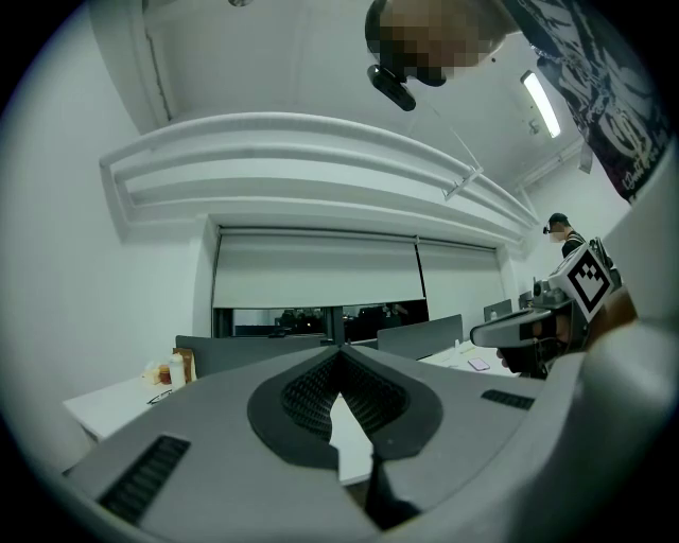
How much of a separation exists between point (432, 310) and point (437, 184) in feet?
3.604

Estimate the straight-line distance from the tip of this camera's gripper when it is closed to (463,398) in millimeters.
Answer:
78

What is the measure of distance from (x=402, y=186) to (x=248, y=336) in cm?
173.6

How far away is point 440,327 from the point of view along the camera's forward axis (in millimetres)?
1005

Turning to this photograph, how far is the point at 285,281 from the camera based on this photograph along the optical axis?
1112 mm

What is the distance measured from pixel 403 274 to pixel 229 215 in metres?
1.456

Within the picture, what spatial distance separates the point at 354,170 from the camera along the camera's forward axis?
112.2 centimetres

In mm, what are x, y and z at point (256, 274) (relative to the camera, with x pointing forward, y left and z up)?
(1072, 586, -24)

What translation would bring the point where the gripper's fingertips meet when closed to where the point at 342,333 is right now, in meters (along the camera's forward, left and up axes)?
(1.029, -0.021, -0.412)

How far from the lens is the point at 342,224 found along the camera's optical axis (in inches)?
47.45

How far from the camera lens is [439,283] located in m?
1.454

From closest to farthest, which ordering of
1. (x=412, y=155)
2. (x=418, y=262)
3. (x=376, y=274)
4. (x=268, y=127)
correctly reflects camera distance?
(x=268, y=127)
(x=412, y=155)
(x=376, y=274)
(x=418, y=262)

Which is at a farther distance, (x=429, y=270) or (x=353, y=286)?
(x=429, y=270)

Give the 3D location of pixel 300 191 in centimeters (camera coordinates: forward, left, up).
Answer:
(107.5, 27.1, 57.6)

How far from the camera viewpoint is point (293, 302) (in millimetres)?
1088

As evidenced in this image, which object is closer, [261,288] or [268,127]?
[268,127]

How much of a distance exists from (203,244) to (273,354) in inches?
32.27

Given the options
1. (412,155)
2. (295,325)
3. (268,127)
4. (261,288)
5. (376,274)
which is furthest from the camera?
(376,274)

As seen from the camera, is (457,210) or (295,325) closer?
(295,325)

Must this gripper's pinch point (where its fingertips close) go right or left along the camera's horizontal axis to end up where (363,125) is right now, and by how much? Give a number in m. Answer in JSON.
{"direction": "right", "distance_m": 0.125}

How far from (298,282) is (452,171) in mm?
1395

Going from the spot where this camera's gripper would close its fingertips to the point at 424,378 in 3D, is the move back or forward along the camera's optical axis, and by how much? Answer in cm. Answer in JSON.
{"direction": "back", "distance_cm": 4.6}

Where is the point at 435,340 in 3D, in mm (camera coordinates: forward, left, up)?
(969, -680, -492)

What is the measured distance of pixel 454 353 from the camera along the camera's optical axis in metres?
0.885

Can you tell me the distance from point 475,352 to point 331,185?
1.519 meters

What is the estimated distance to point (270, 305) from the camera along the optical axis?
3.424ft

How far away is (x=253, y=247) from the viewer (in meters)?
1.112
